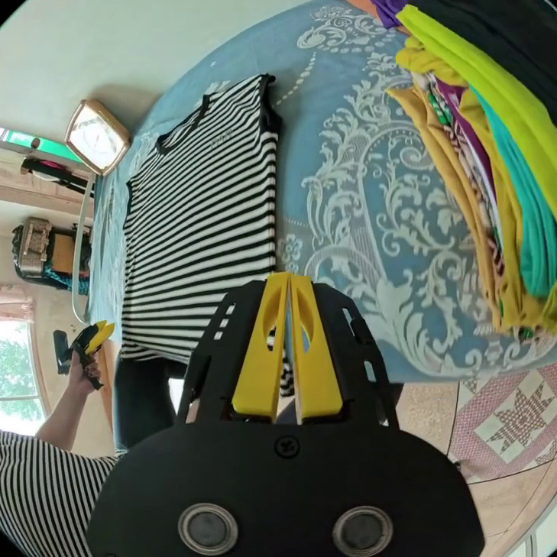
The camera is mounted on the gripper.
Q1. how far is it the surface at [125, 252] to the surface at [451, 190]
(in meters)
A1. Estimated: 1.023m.

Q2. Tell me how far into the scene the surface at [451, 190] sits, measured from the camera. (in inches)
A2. Approximately 8.7in.

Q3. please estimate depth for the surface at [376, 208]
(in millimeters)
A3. I'd estimate 284mm.

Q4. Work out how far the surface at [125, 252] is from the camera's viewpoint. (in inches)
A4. 29.7in or so.

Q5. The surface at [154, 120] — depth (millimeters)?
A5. It's 804mm away.

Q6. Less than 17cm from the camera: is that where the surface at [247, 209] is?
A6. No

